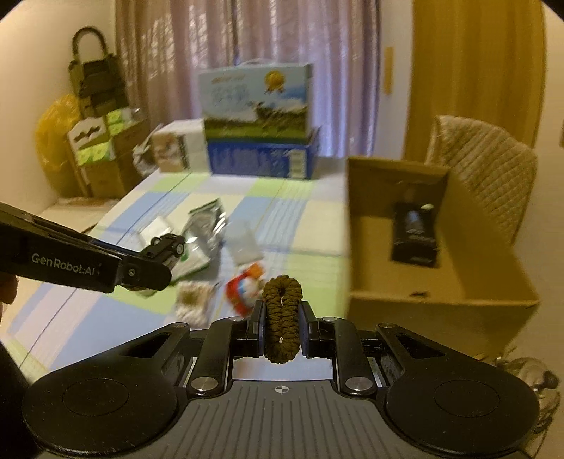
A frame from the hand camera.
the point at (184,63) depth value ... 137.9 centimeters.
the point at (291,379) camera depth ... 26.8 centimeters.
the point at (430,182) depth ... 43.5 centimeters.
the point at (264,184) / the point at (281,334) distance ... 55.4 centimeters.
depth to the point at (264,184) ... 64.3 centimeters.
